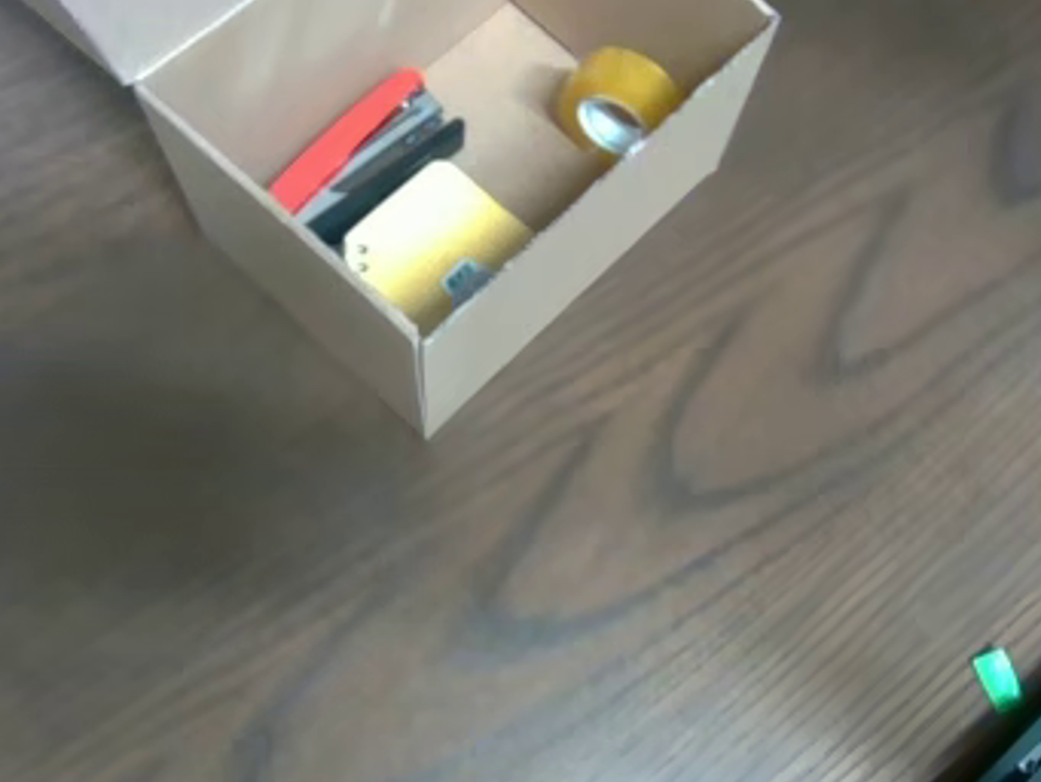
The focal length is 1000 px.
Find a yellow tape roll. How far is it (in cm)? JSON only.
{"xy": [618, 93], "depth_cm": 41.1}
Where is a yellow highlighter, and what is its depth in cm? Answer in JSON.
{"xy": [435, 242], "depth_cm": 42.3}
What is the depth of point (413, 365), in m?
0.344
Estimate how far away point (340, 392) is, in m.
0.414
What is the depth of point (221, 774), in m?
0.371
